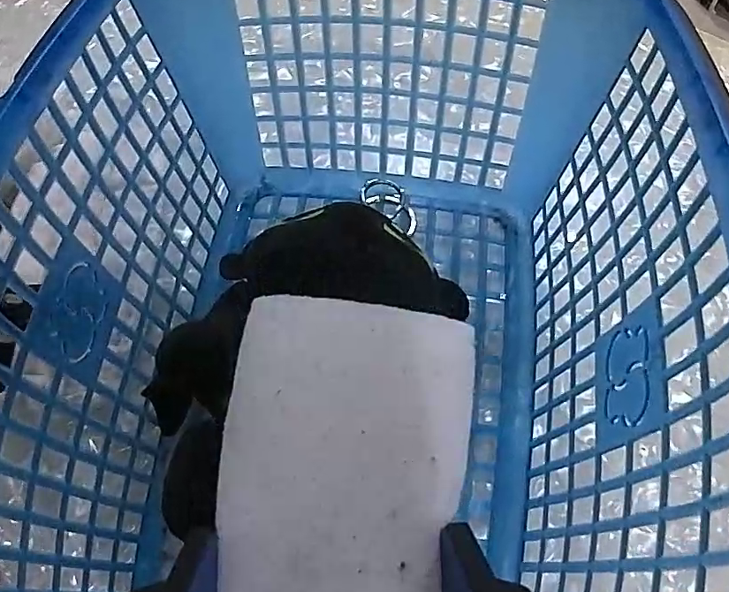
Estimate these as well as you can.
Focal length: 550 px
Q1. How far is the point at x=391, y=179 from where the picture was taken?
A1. 24.1 cm.

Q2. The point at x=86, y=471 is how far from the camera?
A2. 14.6 cm.

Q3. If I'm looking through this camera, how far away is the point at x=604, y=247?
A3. 16.0 cm.

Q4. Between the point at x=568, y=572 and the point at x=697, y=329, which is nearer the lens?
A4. The point at x=697, y=329.

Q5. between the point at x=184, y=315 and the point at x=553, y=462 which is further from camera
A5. The point at x=184, y=315.

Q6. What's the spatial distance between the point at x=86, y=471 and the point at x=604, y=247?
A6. 17.7 cm.

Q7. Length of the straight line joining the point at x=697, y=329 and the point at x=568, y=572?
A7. 8.0 cm.

